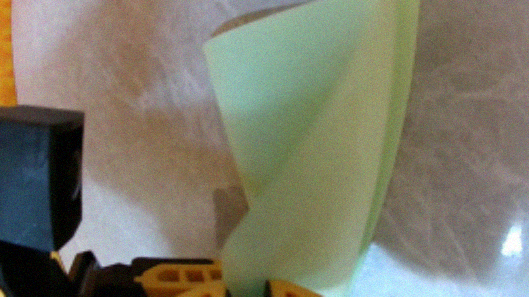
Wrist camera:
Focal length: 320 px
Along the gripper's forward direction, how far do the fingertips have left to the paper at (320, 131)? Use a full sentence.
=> Ignoring sideways offset, the paper at (320, 131) is ahead of the fingertips along the approach axis by 2.8 cm.
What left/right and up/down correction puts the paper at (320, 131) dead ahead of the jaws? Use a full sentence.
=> Relative to where the gripper currently aims, the paper at (320, 131) lies 2.3 cm right and 3.9 cm up.
